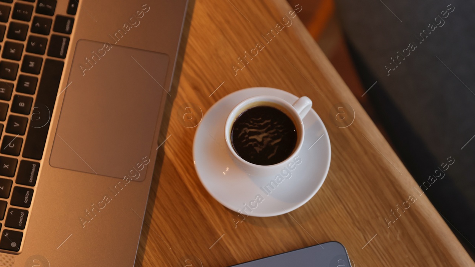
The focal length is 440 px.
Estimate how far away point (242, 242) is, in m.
0.406
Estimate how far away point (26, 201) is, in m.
0.382
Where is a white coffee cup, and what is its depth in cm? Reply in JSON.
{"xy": [279, 104], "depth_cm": 37.9}
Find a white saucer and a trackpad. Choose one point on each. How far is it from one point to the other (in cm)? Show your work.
White saucer: pixel (256, 187), depth ≈ 39.4 cm
Trackpad: pixel (109, 110), depth ≈ 40.5 cm
Difference in the image plane ≈ 15.4 cm
Depth difference = 40.5 - 39.4 = 1.1 cm
Straight-line distance = √(difference in the image plane² + depth difference²) = √(15.4² + 1.1²) = 15.4 cm
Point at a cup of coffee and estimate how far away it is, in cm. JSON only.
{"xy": [266, 132], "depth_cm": 38.5}
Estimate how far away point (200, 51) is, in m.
0.429
